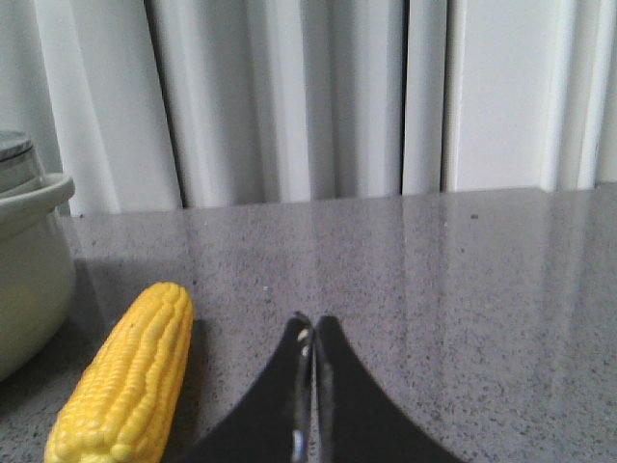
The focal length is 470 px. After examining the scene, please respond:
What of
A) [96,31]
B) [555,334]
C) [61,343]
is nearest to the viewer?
[555,334]

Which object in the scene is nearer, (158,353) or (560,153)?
(158,353)

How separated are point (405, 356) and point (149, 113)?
0.46m

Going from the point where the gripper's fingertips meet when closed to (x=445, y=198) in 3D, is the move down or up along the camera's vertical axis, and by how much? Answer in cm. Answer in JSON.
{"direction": "up", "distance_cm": 6.2}

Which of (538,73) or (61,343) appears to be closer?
(61,343)

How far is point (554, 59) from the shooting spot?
23.07 inches

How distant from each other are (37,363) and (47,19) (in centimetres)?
42.9

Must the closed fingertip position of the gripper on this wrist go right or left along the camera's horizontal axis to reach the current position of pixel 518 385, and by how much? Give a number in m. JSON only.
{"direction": "right", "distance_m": 0.118}

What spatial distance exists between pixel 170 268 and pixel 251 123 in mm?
265

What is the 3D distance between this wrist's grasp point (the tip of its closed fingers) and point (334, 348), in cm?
2.3

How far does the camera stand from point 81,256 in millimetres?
501

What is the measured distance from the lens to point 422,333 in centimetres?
32.9

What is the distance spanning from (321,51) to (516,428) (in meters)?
0.50

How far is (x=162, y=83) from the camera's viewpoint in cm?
61.0

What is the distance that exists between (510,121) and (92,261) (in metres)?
0.53

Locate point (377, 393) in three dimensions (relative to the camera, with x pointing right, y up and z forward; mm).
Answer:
(11, -29, 80)

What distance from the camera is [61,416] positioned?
207 mm

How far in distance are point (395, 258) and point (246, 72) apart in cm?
33.4

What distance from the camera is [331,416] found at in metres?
0.07

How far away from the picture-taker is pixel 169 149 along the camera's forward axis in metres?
0.63

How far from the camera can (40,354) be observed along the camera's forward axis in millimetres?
330

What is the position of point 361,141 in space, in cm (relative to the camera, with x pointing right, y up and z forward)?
(6.7, 11.1, 65.2)

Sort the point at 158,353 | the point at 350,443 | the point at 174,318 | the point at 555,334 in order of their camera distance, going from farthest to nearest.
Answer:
the point at 555,334 → the point at 174,318 → the point at 158,353 → the point at 350,443

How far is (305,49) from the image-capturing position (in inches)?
23.40

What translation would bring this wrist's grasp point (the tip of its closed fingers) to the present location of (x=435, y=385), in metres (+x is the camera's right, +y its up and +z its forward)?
(0.071, -0.064, 0.161)

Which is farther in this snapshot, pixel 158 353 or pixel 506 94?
pixel 506 94

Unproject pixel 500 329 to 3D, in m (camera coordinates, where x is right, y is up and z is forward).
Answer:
(0.130, -0.074, 0.328)
